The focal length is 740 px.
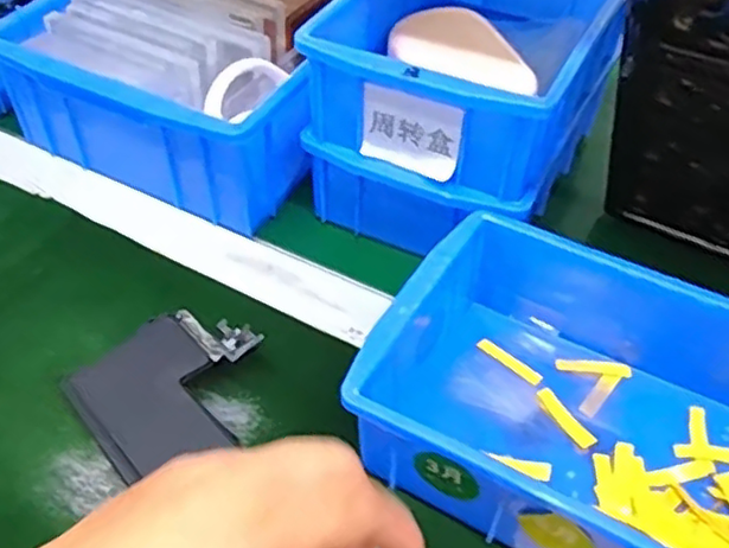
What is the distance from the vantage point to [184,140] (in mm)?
423

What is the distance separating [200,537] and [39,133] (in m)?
0.395

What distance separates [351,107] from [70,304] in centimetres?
18.9

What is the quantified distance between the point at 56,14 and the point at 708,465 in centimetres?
45.2

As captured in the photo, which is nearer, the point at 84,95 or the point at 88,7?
the point at 84,95

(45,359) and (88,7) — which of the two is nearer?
(45,359)

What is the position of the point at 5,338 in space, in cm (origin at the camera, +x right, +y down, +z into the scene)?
(-19.6, 3.5, 38.6)

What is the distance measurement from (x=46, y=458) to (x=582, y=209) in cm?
41.1

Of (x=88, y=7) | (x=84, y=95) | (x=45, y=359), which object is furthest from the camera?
(x=88, y=7)

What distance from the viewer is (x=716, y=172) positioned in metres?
0.394

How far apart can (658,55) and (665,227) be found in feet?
0.546

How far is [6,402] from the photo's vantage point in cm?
35.6

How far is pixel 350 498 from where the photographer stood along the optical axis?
0.215 meters

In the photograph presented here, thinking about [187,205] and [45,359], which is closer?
[45,359]

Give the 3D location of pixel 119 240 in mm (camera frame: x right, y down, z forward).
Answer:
(-154, -20, 453)

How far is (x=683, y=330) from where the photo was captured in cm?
38.5

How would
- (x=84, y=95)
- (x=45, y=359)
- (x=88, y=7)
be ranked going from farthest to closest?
(x=88, y=7) → (x=84, y=95) → (x=45, y=359)

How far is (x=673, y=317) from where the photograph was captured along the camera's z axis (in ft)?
1.280

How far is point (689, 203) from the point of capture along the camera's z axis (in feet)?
1.449

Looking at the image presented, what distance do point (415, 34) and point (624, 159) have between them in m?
0.135

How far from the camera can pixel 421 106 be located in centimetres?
37.7

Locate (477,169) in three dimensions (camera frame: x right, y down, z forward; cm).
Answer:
(5.4, -5.0, 37.9)

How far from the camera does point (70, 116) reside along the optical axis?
472 mm
